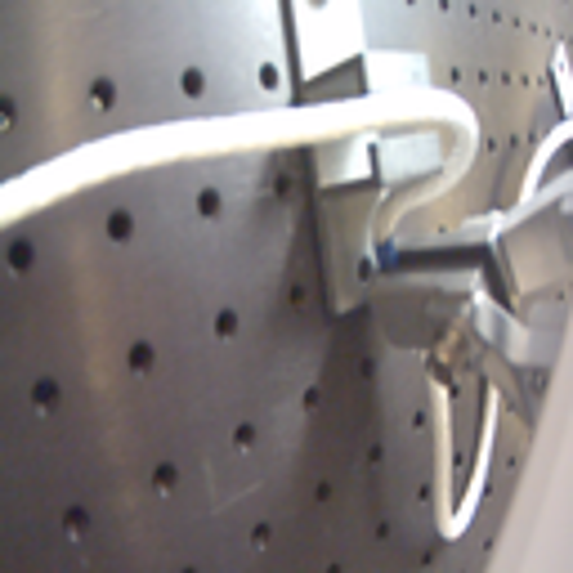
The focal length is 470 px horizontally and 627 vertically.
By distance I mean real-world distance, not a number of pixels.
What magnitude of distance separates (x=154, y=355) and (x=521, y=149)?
0.205 m

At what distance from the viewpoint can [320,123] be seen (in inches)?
4.11

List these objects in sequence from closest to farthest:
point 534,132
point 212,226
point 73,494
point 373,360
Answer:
point 73,494 < point 212,226 < point 373,360 < point 534,132

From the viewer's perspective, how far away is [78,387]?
10.2cm

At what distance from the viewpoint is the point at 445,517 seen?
0.179m

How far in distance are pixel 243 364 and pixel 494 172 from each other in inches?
5.81

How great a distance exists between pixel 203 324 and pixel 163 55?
0.054 m

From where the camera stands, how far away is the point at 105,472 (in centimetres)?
10.5

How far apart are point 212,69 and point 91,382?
0.069 m

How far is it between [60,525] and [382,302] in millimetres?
96

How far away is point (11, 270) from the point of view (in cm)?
9.3

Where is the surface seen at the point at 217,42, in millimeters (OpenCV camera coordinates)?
(-20, -51, 121)

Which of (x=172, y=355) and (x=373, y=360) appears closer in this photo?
(x=172, y=355)

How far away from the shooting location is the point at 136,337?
0.110 metres

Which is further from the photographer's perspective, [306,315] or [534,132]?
[534,132]

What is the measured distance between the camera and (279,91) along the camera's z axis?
0.440 ft

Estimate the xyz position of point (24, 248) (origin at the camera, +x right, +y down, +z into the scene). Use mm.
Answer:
(-63, -7, 100)

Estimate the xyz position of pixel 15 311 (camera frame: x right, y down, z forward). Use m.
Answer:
(-0.061, 0.003, 0.093)

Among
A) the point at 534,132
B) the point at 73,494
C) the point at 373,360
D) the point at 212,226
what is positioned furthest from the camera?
the point at 534,132

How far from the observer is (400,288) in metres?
0.125

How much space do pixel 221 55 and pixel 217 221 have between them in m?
0.035

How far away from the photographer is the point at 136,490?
110 millimetres

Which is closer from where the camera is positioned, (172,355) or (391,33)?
(172,355)
